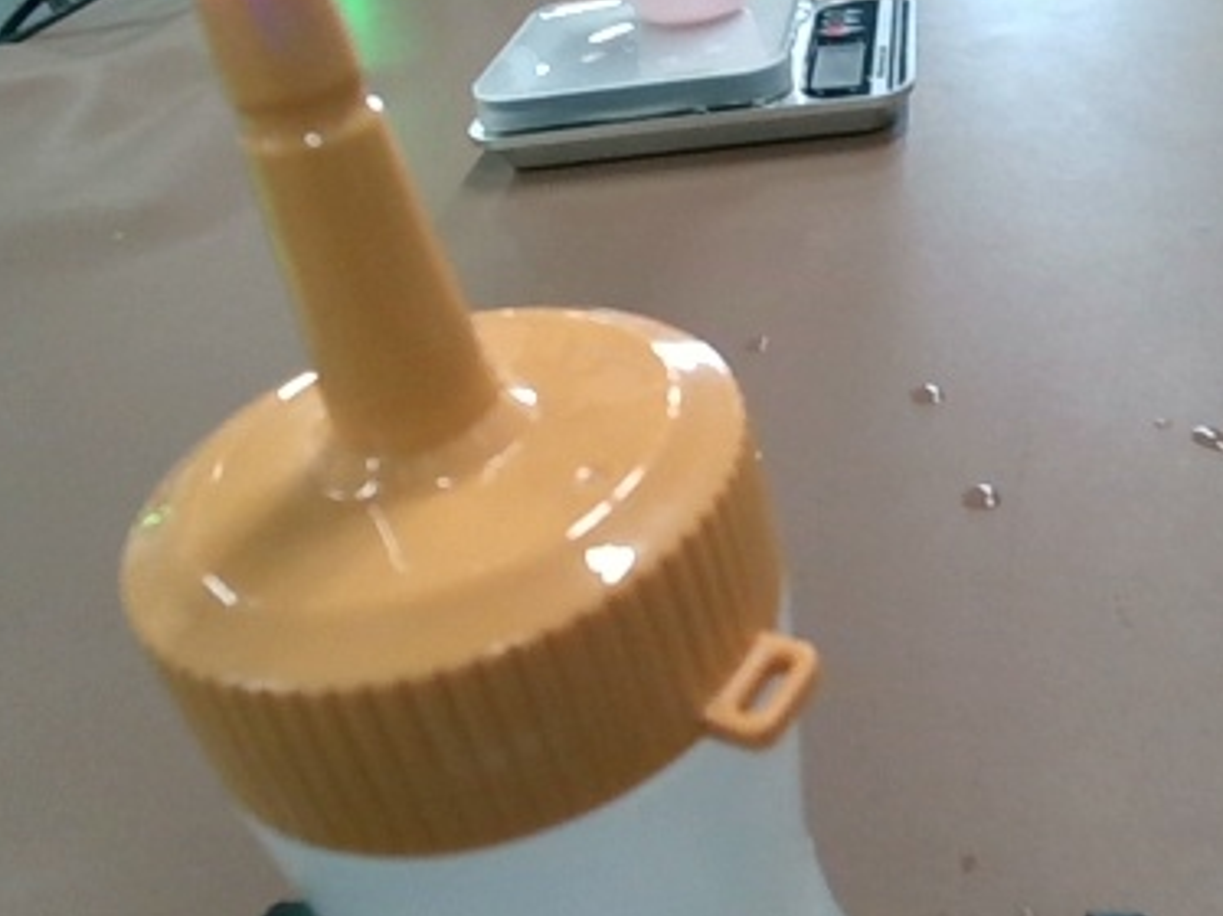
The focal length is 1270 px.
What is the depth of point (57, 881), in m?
0.280
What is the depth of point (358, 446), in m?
0.095
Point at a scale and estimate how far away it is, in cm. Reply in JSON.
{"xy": [590, 80], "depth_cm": 55.8}
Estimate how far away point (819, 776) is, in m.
0.274
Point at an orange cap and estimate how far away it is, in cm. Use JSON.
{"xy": [459, 583], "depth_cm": 8.6}
